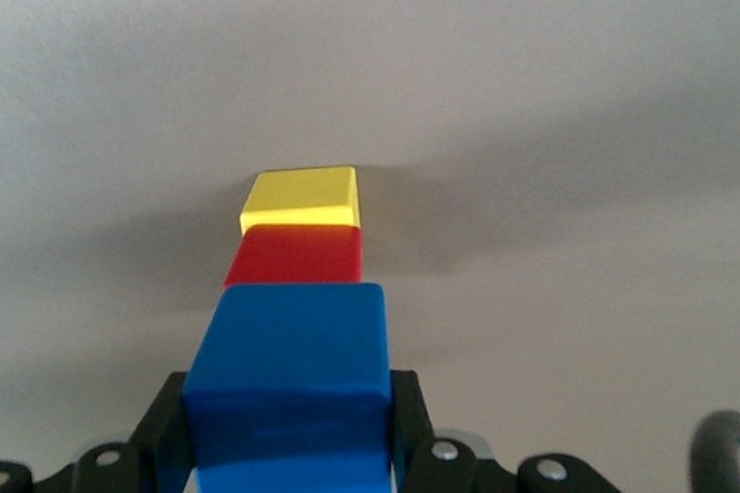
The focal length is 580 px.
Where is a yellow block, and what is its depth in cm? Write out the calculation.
Position in the image: (298, 197)
Edges: (244, 203), (357, 196)
Apparent size = sqrt((357 - 244)**2 + (203 - 196)**2) = 113 px
Real size ~ 5.1 cm
Depth = focal length * real size / apparent size = 580 * 5.1 / 113 = 26.2 cm
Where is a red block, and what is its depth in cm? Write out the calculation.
Position in the image: (295, 258)
Edges: (236, 257), (361, 251)
Apparent size = sqrt((361 - 236)**2 + (257 - 251)**2) = 125 px
Real size ~ 4.9 cm
Depth = focal length * real size / apparent size = 580 * 4.9 / 125 = 22.7 cm
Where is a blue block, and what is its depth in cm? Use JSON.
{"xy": [286, 403], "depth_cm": 13.3}
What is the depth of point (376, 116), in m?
0.279
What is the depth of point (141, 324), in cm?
34.0
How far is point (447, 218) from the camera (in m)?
0.298
